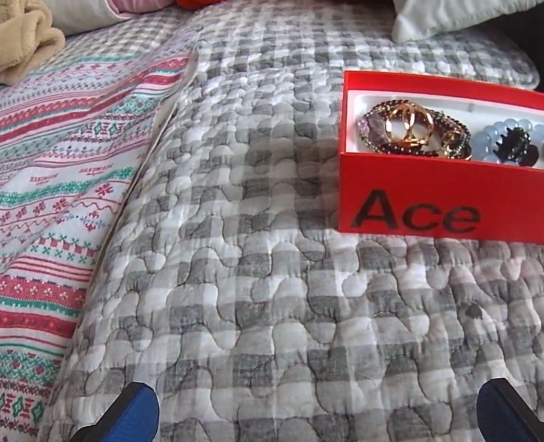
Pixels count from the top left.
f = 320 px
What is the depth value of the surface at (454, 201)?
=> 0.188m
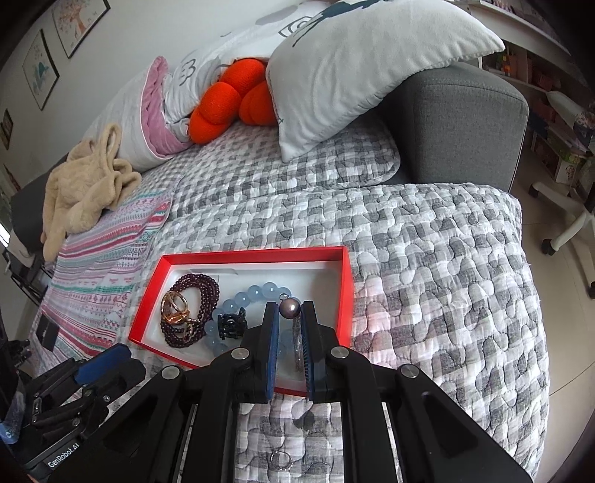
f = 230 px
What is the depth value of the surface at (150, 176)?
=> 0.717m
